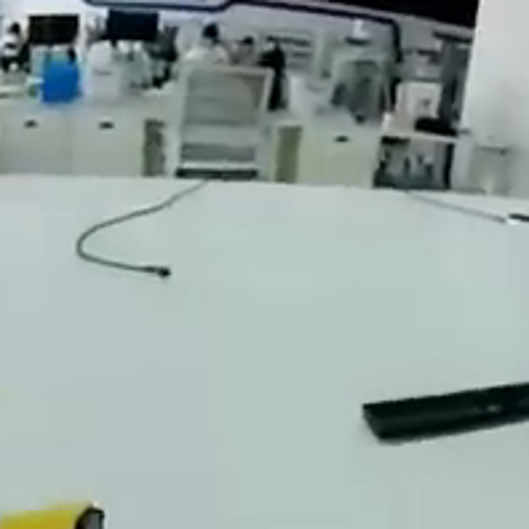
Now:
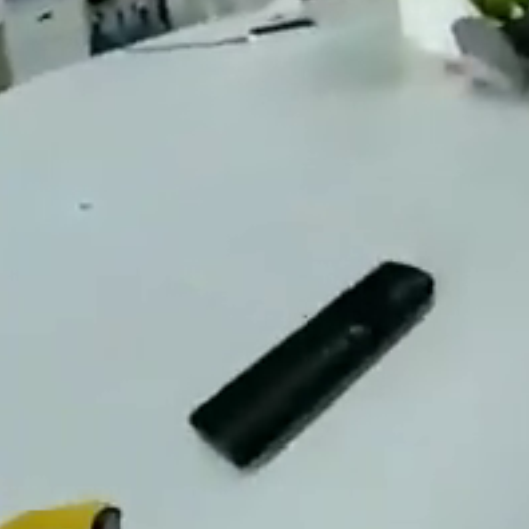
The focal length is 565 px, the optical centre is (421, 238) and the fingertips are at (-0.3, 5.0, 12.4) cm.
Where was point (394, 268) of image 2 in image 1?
out of view
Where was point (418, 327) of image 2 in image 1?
out of view
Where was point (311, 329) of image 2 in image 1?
[461, 396]
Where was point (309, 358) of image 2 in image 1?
[451, 408]
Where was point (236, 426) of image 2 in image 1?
[388, 420]
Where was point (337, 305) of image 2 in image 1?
[486, 391]
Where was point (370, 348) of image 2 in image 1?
[494, 418]
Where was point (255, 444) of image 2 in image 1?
[395, 432]
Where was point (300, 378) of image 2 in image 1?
[441, 415]
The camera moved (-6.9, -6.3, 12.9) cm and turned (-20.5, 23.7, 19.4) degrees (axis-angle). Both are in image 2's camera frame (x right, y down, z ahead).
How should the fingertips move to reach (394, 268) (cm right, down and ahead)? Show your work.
Same point in image 1: out of view, so can't triangulate
Depth: about 31.4 cm
Right of the camera = (x - centre x) * depth / focal length = (394 - 421) * 31.4 / 565 = -1.5 cm
Down from the camera = (y - centre y) * depth / focal length = (268 - 238) * 31.4 / 565 = 1.7 cm
From the fingertips = (right, down, depth) - fingertips = (-1.5, 1.7, 31.4) - (-0.3, 5.0, 12.4) = (-1.2, -3.3, 19.0) cm
Would the fingertips close on that exact spot? no
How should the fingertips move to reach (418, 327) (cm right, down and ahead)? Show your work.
Same point in image 1: out of view, so can't triangulate
Depth: about 29.1 cm
Right of the camera = (x - centre x) * depth / focal length = (418 - 421) * 29.1 / 565 = -0.2 cm
Down from the camera = (y - centre y) * depth / focal length = (327 - 238) * 29.1 / 565 = 4.6 cm
From the fingertips = (right, down, depth) - fingertips = (-0.2, 4.6, 29.1) - (-0.3, 5.0, 12.4) = (0.1, -0.4, 16.7) cm
Would the fingertips close on that exact spot? no
